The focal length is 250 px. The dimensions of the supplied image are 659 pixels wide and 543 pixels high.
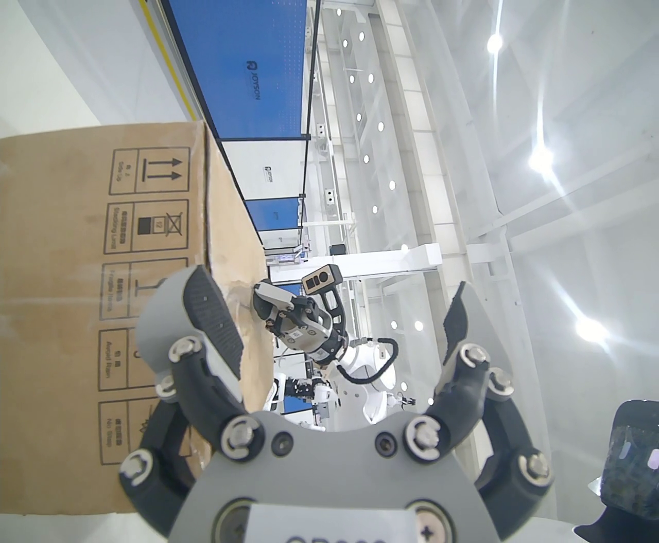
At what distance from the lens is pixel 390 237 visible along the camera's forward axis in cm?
921.4

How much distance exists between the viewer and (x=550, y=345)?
4.374 m

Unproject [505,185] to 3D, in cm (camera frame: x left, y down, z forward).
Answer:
(-385.0, -196.2, 543.8)

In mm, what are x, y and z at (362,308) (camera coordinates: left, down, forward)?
(-1095, 1457, 9695)

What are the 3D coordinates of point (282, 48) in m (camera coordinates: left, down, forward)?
(0.423, -1.778, 1.863)

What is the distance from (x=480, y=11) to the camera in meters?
5.063

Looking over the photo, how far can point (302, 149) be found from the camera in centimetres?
300.7

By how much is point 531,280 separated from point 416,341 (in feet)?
12.868

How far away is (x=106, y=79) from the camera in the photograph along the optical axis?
1.073m

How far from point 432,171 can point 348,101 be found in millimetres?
4236

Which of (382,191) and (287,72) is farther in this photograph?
(382,191)

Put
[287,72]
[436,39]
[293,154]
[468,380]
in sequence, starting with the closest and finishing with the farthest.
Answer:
[468,380]
[287,72]
[293,154]
[436,39]

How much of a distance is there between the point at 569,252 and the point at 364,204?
6.481 metres

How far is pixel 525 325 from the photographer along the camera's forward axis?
16.268ft

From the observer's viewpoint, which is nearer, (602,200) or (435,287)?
(602,200)

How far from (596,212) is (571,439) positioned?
12.653ft

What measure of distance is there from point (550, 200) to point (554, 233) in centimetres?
61.3

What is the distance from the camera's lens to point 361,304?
31.922 ft

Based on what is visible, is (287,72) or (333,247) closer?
(287,72)

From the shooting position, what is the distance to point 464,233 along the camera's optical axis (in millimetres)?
7165

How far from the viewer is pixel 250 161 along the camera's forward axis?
3.117 metres

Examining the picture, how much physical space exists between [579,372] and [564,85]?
480.2 centimetres

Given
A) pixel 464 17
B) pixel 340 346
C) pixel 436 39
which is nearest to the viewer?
pixel 340 346
